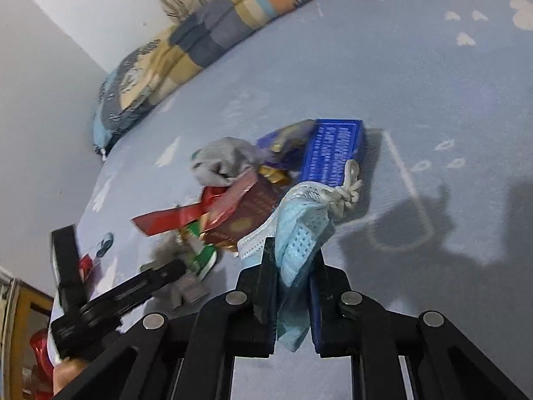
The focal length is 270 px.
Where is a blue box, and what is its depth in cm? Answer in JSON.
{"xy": [337, 142], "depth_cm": 22.6}
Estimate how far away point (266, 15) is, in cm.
65.6
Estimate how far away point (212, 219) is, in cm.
23.8
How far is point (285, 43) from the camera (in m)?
0.53
